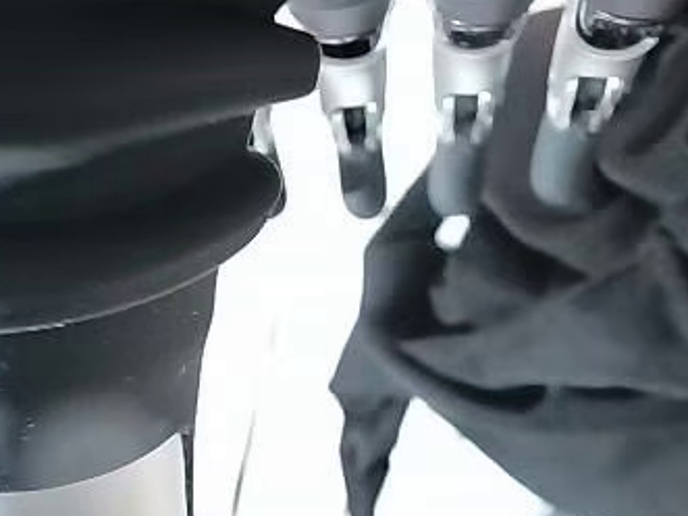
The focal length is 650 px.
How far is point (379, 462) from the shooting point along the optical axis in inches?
16.53

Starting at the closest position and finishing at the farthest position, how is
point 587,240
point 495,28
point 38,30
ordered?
1. point 38,30
2. point 495,28
3. point 587,240

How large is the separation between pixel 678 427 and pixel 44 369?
20.2 centimetres

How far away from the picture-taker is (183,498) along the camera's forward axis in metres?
0.09

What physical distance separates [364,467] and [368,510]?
3.0 cm

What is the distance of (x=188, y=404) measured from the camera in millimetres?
79

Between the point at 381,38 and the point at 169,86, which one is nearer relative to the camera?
the point at 169,86

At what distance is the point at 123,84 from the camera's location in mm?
54

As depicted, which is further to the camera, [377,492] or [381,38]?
[377,492]

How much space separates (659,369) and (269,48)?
177 millimetres

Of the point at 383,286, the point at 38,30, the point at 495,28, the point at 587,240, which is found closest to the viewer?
the point at 38,30

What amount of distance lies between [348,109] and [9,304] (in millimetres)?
102

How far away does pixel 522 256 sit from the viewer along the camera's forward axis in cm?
23.9

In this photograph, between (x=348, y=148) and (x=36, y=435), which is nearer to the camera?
(x=36, y=435)

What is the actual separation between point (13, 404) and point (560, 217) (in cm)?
19.4

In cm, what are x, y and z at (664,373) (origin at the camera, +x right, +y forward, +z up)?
(9.9, 19.7, -3.5)

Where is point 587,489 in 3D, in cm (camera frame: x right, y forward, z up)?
(9.2, 23.5, -8.7)

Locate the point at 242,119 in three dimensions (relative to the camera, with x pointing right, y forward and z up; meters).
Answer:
(-0.010, 0.070, 0.013)

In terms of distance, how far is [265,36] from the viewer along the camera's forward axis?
0.07 meters

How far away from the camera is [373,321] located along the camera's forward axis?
31.1 cm

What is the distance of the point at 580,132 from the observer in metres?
0.14

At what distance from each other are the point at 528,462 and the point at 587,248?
0.09 m

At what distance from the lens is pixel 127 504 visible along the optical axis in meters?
0.08
